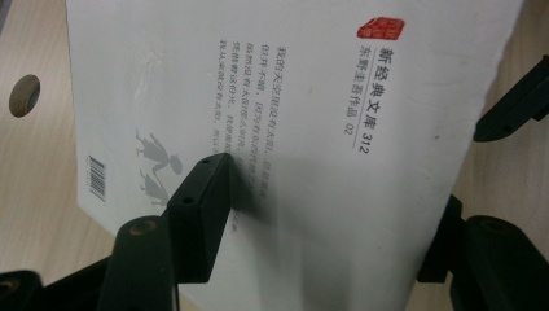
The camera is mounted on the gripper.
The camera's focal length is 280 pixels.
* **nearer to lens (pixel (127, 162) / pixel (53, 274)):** pixel (127, 162)
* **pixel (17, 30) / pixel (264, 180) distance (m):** 0.417
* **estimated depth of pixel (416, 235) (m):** 0.072
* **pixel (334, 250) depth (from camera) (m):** 0.083
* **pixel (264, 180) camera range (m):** 0.094
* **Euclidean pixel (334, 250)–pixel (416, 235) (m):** 0.023
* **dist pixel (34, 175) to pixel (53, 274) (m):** 0.100
